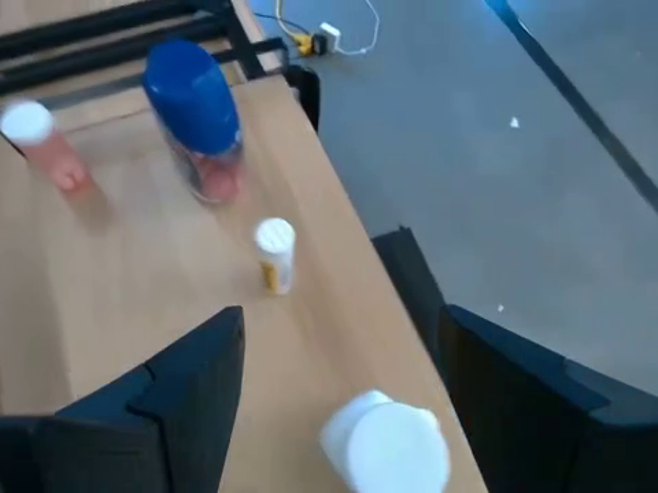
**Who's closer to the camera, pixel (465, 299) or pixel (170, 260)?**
pixel (170, 260)

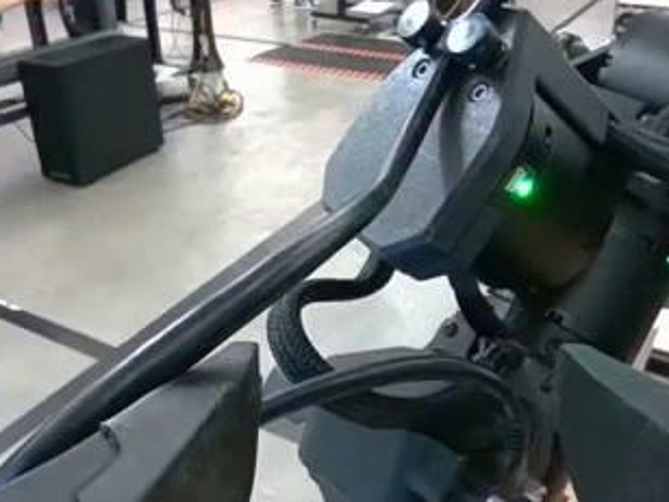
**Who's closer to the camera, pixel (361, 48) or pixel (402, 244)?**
pixel (402, 244)

